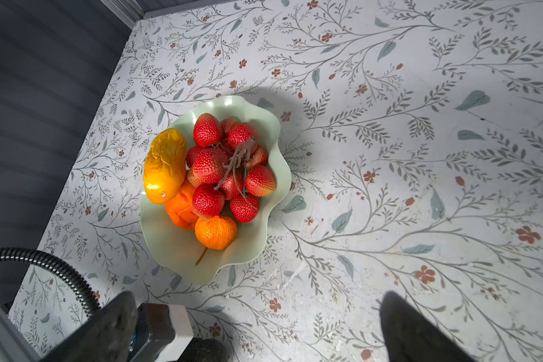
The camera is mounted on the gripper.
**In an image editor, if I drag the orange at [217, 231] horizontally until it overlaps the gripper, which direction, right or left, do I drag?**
right

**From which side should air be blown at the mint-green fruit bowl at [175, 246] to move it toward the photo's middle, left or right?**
left

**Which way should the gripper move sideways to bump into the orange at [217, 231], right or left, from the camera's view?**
left

